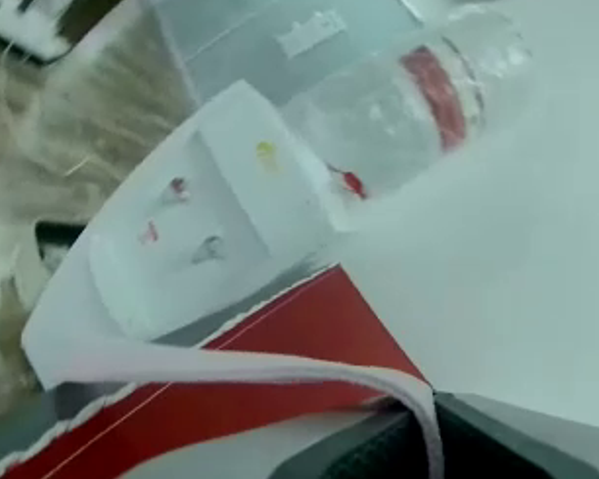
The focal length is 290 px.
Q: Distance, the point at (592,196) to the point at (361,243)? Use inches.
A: Straight line: 25.3 inches.
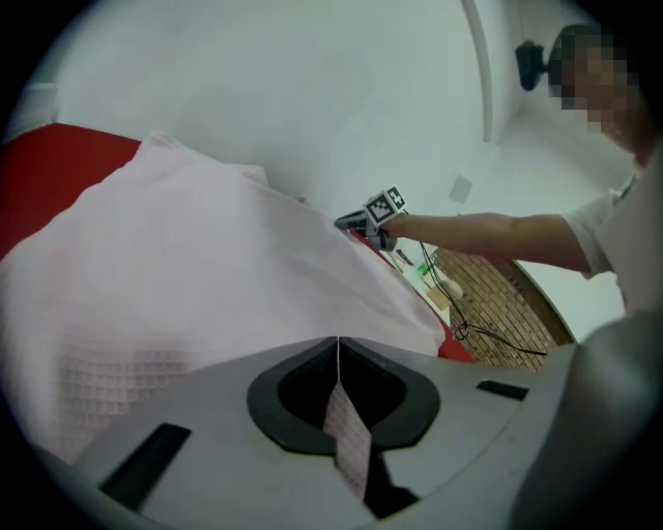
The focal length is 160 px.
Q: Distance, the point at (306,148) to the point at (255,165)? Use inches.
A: Straight line: 6.4 inches.
